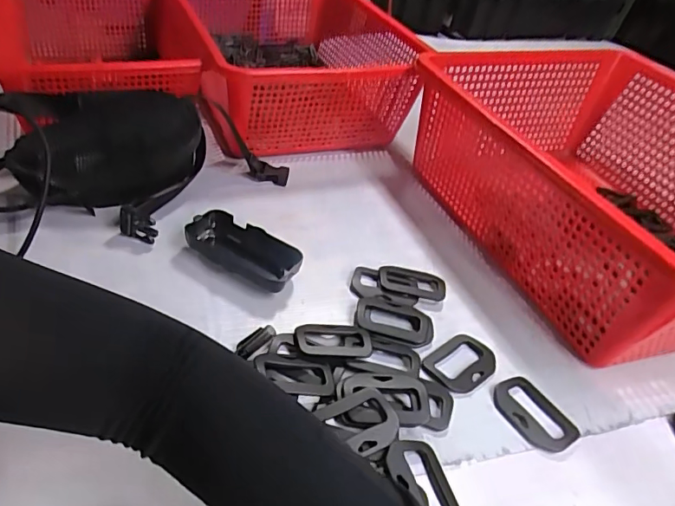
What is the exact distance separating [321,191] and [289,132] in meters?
0.087

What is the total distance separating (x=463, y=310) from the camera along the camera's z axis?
473 mm

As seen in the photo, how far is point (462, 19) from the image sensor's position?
1.140 meters

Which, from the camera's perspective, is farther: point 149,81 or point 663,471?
point 149,81

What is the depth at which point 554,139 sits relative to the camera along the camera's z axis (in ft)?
2.532

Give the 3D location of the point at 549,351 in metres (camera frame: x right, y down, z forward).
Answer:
(0.177, 0.087, 0.458)

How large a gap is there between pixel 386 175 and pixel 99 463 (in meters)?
0.461

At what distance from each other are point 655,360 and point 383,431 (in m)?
0.283

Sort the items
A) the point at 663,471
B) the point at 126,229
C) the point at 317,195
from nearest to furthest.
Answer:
1. the point at 663,471
2. the point at 126,229
3. the point at 317,195

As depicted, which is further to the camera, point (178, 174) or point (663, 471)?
point (178, 174)

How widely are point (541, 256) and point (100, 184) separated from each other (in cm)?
41.5

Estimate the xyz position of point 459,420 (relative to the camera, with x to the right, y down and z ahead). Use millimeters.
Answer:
(88, 126, 378)

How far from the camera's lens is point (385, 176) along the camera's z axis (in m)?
0.624

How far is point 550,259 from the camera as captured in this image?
1.553 ft

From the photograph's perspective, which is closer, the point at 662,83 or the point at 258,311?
the point at 258,311

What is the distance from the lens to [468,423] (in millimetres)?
378

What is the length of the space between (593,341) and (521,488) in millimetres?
149

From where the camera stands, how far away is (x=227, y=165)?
58.5cm

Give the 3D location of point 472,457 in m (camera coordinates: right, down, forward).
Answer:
(0.093, 0.147, 0.359)

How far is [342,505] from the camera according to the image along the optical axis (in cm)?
19.6

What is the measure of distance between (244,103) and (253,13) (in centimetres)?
40.5

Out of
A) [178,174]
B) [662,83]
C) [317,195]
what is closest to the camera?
[178,174]

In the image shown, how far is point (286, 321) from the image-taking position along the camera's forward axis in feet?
1.346
